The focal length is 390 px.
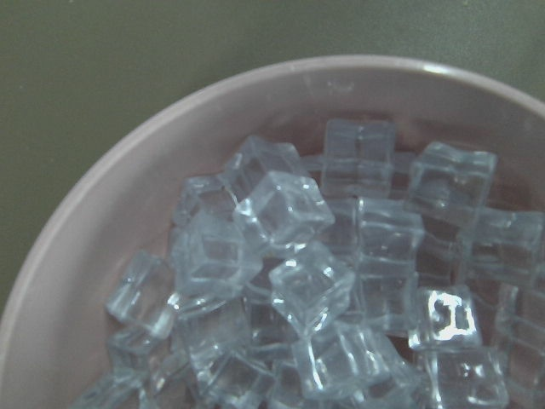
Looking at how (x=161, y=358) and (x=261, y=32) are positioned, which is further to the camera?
(x=261, y=32)

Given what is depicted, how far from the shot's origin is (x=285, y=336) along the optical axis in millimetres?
137

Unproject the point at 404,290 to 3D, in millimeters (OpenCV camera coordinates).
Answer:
(48, 32, 144)

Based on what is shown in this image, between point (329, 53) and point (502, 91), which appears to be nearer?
point (502, 91)

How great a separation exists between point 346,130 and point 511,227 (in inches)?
2.61

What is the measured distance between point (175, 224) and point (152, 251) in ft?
0.041

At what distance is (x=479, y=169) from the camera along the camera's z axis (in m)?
0.131

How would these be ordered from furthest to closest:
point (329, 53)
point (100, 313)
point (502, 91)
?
point (329, 53)
point (100, 313)
point (502, 91)

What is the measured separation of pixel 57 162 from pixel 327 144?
148mm

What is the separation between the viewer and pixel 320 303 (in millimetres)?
135

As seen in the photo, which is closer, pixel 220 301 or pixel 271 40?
pixel 220 301

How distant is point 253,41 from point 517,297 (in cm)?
16.7

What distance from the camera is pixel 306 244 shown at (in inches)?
5.31

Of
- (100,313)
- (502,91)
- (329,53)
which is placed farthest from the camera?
(329,53)

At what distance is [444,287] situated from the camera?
0.474 feet

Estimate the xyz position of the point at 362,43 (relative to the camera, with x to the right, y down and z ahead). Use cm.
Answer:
(4.6, -8.3, 20.4)

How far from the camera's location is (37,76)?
0.678 ft

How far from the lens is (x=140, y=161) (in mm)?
114

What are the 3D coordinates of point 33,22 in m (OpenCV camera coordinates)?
(-0.127, -0.096, 0.208)

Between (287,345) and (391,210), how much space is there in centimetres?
6.0

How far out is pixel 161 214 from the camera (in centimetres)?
13.6

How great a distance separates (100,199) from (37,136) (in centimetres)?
12.4

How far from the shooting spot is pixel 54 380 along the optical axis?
117 mm
